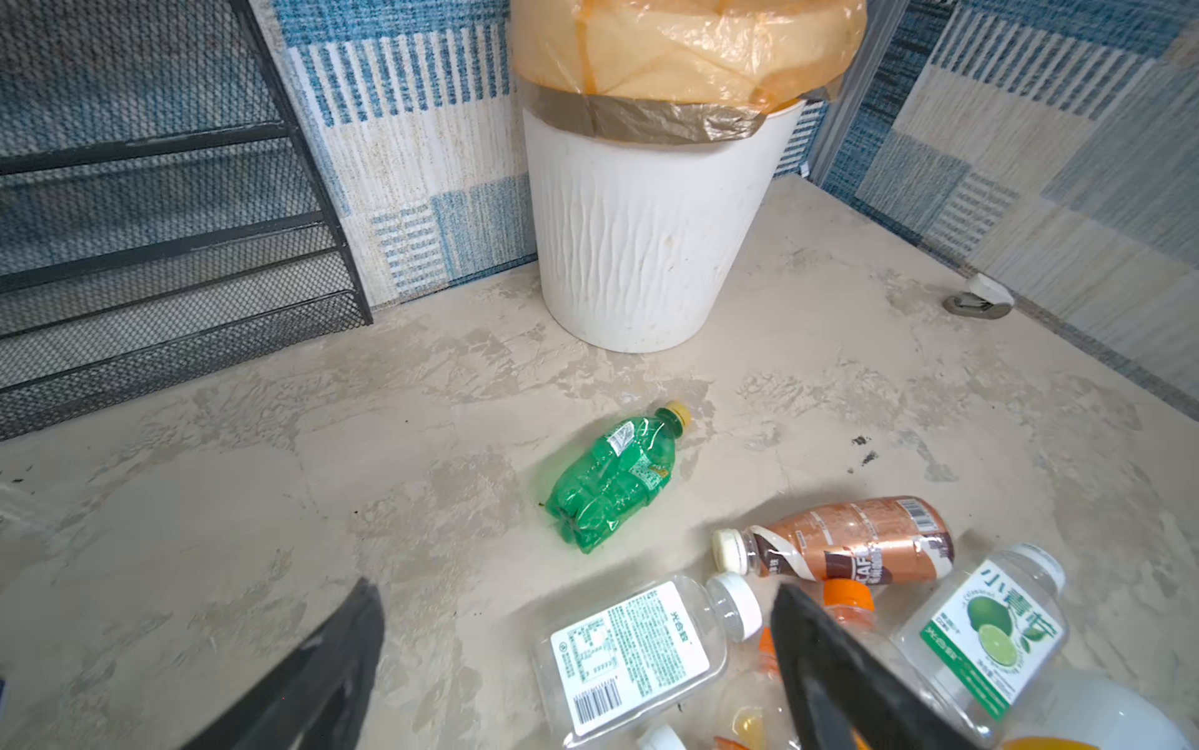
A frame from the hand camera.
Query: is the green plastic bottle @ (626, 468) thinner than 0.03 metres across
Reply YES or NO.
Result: NO.
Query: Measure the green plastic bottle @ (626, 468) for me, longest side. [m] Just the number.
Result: 0.156
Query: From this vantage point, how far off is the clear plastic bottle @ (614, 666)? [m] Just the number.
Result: 0.267
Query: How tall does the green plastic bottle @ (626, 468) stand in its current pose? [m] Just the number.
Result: 0.047
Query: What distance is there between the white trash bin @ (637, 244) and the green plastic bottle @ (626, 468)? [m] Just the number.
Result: 0.181
